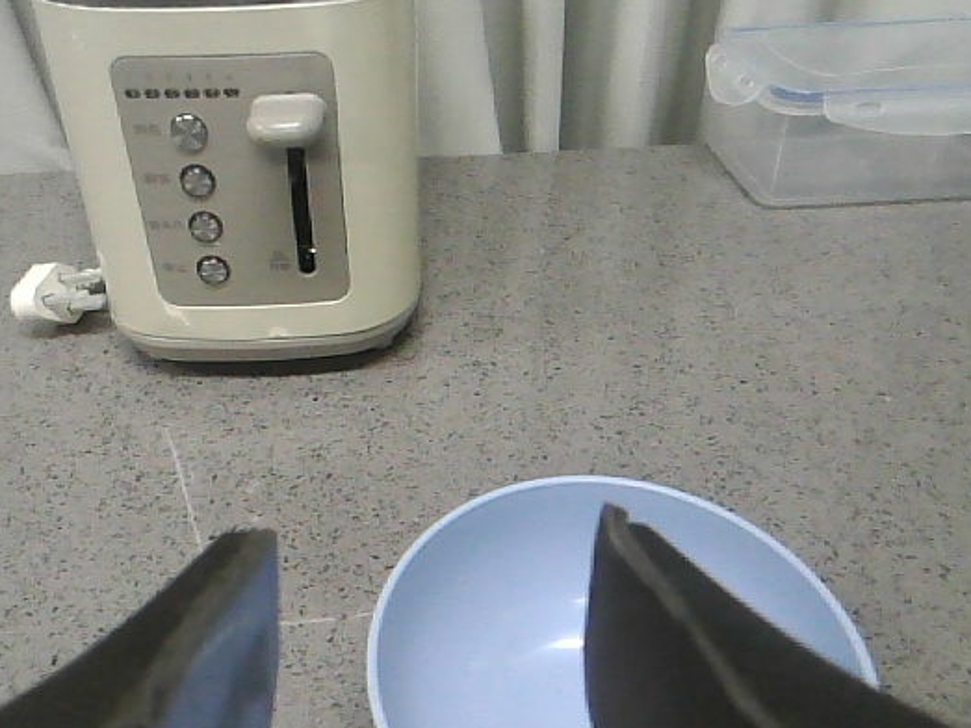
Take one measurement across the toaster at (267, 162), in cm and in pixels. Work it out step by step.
True size ≈ 13.9 cm
Opposite edges: (77, 168), (415, 159)
Size in the image = √((415 - 77)² + (168 - 159)²) = 338 px
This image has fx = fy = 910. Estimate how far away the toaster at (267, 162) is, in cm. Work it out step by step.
Depth = focal length × true size / size in the image = 910 × 13.9 / 338 = 37.4 cm
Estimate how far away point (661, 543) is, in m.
0.108
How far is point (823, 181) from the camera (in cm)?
55.7
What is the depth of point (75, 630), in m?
0.321
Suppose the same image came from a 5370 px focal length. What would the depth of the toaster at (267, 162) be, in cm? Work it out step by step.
Depth = focal length × true size / size in the image = 5370 × 13.9 / 338 = 220.8 cm
